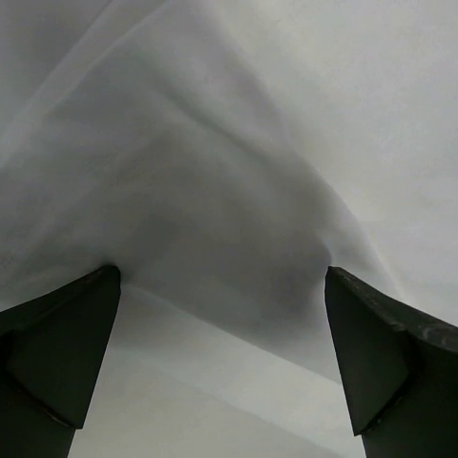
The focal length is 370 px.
**what's the forward distance to the white cloth @ (225,148) from the fingertips along the gripper's axis
Reply in plain English.**
The forward offset of the white cloth @ (225,148) from the gripper's fingertips along the gripper's axis is 14 millimeters.

